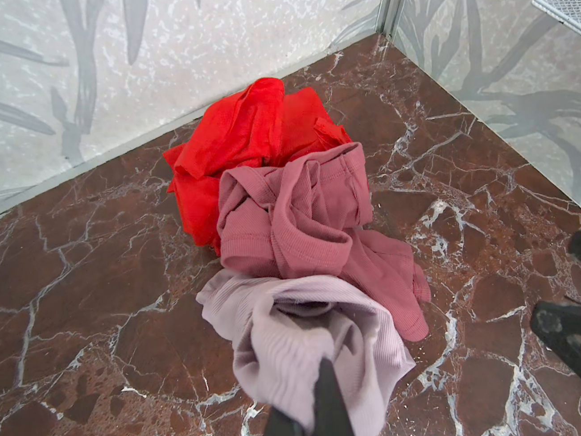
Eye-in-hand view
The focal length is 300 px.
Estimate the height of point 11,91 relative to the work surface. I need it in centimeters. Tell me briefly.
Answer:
Relative to the work surface, the height of point 11,91 is 10.5 cm.
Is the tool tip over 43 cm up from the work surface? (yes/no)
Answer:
no
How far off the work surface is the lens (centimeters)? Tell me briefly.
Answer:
The lens's height over the work surface is 37.0 cm.
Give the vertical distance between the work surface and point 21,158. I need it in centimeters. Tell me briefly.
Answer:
Relative to the work surface, the height of point 21,158 is 2.6 cm.
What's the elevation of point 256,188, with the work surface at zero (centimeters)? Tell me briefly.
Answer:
Measured up from the work surface, point 256,188 is at 14.0 cm.
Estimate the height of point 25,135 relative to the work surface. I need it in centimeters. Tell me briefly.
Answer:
Relative to the work surface, the height of point 25,135 is 5.3 cm.
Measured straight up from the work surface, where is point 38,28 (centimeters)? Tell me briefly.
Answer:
Measured up from the work surface, point 38,28 is at 15.5 cm.
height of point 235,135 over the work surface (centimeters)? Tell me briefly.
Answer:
Relative to the work surface, the height of point 235,135 is 10.0 cm.
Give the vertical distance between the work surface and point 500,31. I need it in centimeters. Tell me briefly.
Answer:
Relative to the work surface, the height of point 500,31 is 8.8 cm.
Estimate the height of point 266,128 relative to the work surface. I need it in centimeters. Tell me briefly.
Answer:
Point 266,128 is 10.3 cm above the work surface.
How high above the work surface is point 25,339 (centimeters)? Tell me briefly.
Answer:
Point 25,339 is 0.0 cm above the work surface.
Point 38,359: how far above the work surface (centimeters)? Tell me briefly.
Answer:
Measured up from the work surface, point 38,359 is at 0.0 cm.
